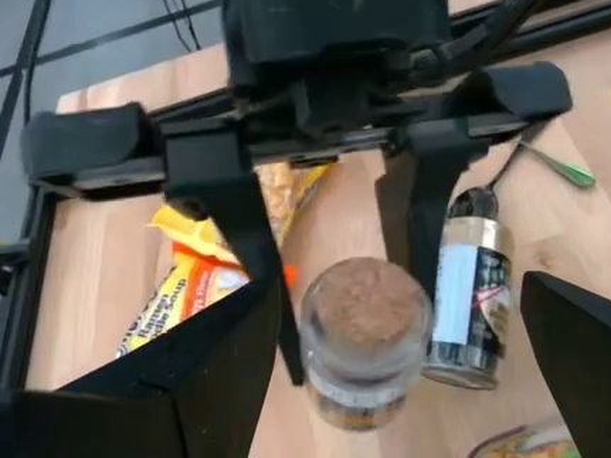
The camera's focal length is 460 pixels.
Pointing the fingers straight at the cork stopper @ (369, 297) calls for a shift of 6 millimeters to the left and 15 millimeters down.
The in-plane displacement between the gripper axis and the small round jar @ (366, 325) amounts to 7 millimeters to the left and 20 millimeters down.
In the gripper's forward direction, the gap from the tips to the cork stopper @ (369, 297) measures 21 millimeters.
